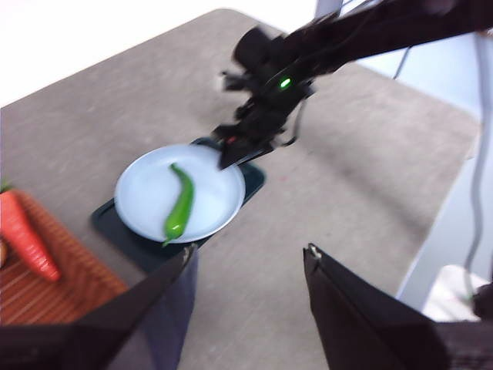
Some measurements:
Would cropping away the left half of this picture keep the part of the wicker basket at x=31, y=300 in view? No
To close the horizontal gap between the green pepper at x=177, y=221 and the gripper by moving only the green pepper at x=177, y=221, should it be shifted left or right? Right
